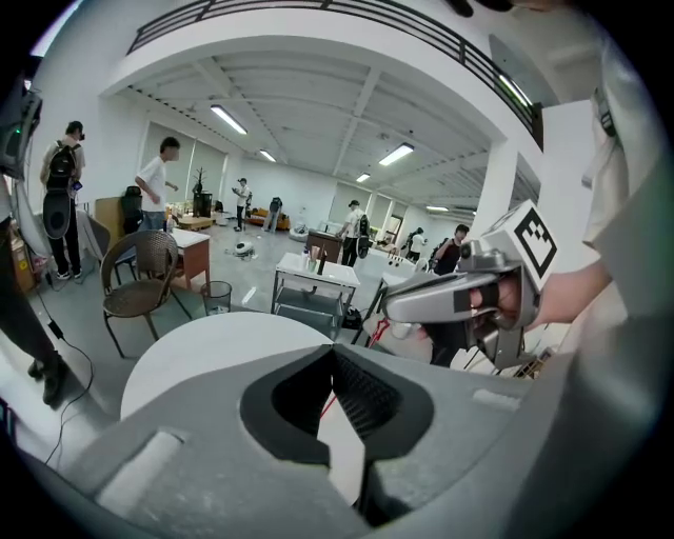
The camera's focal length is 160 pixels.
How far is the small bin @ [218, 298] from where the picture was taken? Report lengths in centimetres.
101
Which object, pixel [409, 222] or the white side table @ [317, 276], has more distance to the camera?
pixel [409, 222]
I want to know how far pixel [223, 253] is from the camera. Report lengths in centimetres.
283
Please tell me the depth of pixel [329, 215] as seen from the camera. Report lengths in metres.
5.13
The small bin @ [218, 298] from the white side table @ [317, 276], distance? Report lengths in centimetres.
78
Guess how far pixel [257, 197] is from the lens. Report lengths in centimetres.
507
